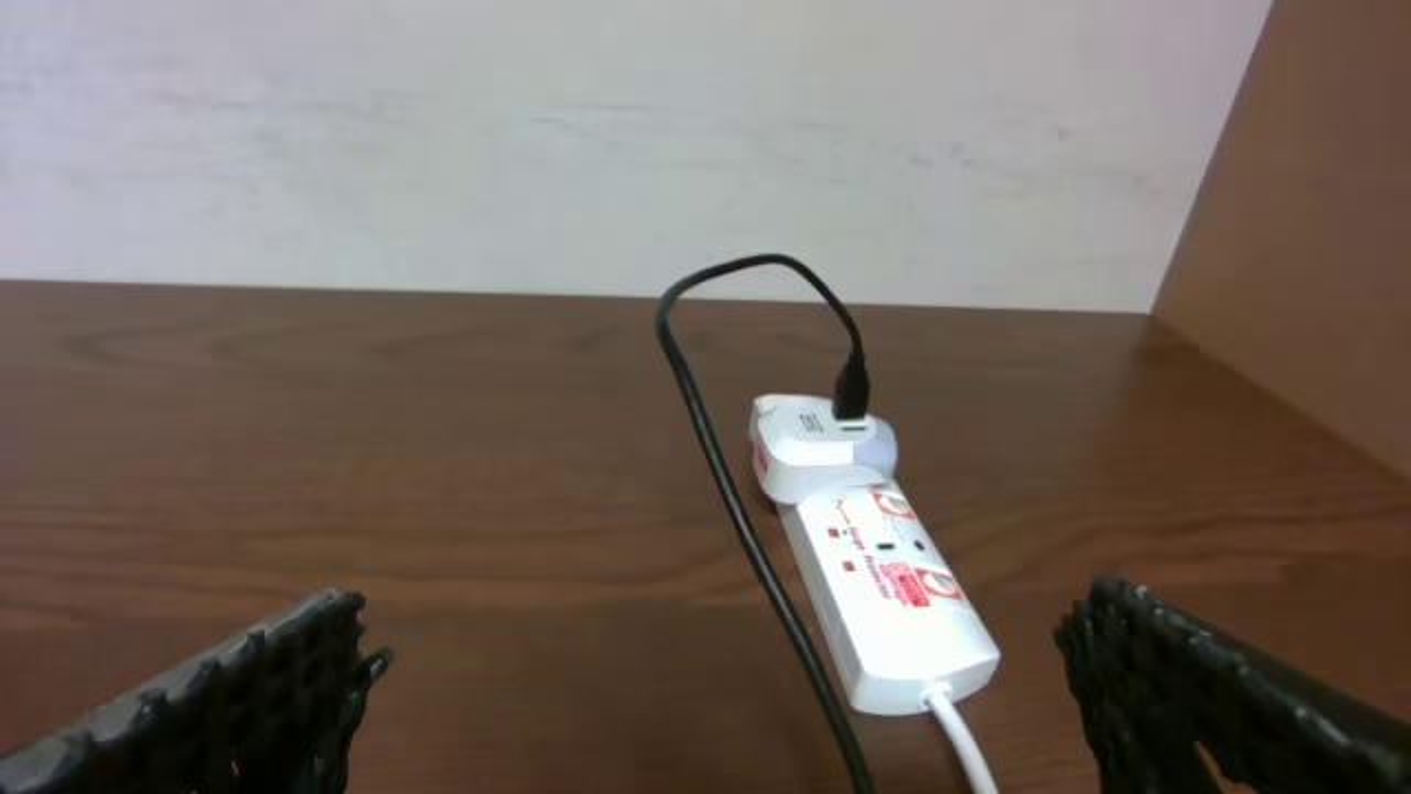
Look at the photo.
The length of the white adapter located at (913, 649) is about 15.5 centimeters.
The white adapter located at (913, 649) appears at a camera distance of 28.0 centimeters.
